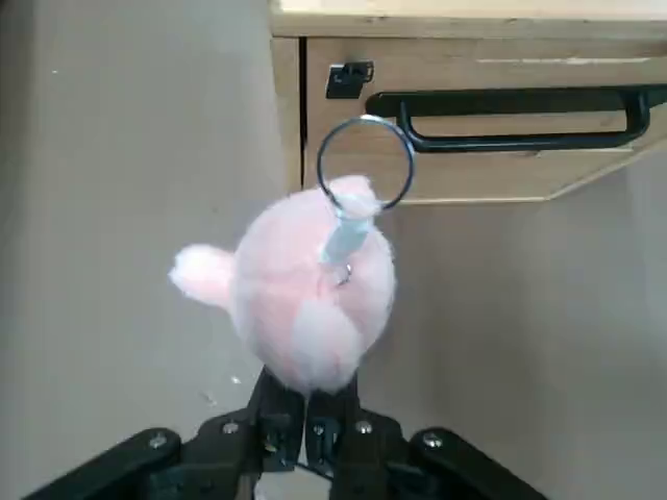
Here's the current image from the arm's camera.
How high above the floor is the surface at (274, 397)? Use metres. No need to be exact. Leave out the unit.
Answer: 0.36
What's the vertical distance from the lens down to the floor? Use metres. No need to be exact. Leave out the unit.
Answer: 0.49
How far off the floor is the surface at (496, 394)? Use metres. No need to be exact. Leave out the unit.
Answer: 0.00
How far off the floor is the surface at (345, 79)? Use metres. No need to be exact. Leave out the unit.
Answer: 0.28
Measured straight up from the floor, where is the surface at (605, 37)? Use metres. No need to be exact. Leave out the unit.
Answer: 0.31
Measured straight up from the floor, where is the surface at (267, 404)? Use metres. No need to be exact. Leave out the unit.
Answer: 0.36
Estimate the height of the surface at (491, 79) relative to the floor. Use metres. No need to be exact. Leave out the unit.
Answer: 0.27
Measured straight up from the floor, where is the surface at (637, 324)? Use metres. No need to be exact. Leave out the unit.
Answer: 0.00
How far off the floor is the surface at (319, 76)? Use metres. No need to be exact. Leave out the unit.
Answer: 0.28
